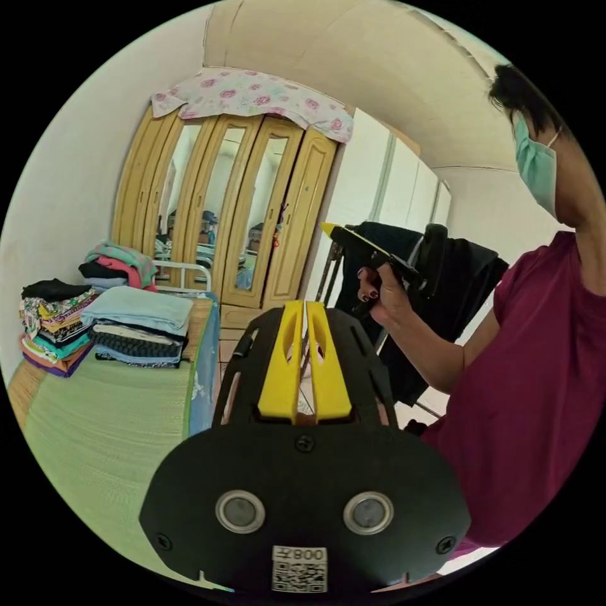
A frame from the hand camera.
camera depth of the point at (264, 221) - 1.75 metres.
nearest to cam (the point at (351, 171)|the point at (407, 205)) - The point at (351, 171).
depth of the point at (181, 231) - 1.42 metres.
the point at (256, 160) depth - 1.47 metres.
range to the point at (247, 184) - 1.54 metres.
